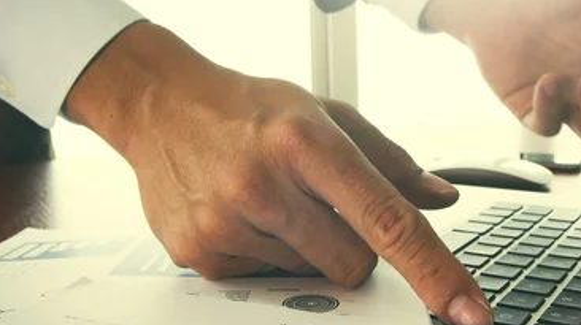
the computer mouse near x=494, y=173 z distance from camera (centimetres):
69.4
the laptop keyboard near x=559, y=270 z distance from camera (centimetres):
41.8
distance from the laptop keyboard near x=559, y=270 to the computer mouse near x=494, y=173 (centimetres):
27.9
